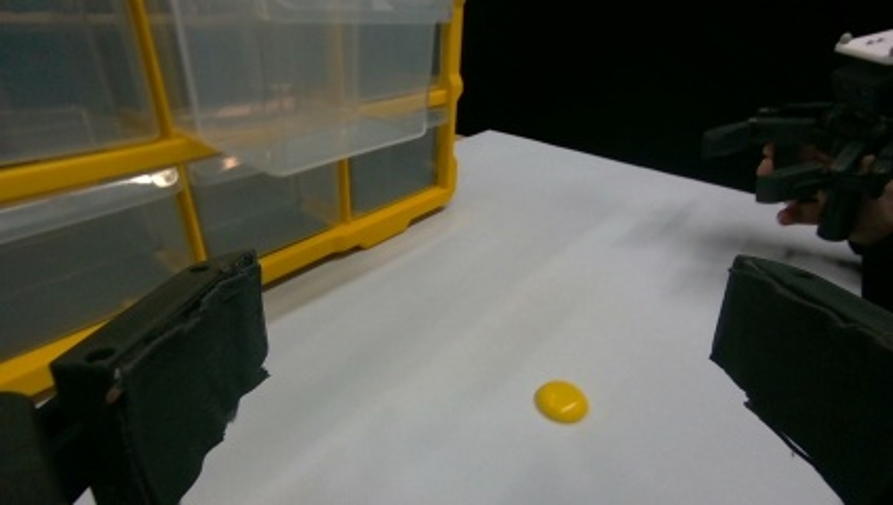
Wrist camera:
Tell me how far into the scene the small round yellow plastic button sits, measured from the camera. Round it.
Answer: 25 cm
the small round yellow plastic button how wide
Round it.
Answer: 3 cm
